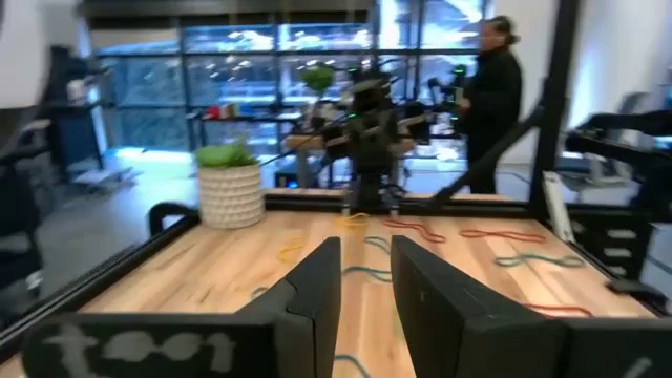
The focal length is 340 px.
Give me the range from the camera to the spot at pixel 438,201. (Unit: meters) 0.77 metres
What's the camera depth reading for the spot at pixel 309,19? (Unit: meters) 3.85 metres
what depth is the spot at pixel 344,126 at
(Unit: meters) 0.60 metres
